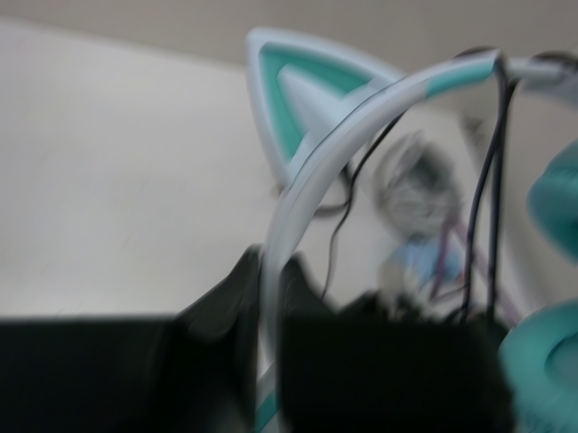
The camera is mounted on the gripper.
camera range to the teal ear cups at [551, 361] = 0.155 m
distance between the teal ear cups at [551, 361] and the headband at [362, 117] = 0.139 m
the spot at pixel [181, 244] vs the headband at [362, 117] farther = the spot at pixel [181, 244]
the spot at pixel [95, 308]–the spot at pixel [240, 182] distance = 0.311 m
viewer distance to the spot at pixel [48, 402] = 0.030 m
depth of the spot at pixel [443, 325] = 0.035 m
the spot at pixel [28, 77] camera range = 0.606 m
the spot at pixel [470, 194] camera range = 0.854 m
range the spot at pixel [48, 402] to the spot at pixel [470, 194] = 0.947 m
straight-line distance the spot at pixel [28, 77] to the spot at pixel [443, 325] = 0.780 m
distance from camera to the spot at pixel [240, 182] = 0.654 m
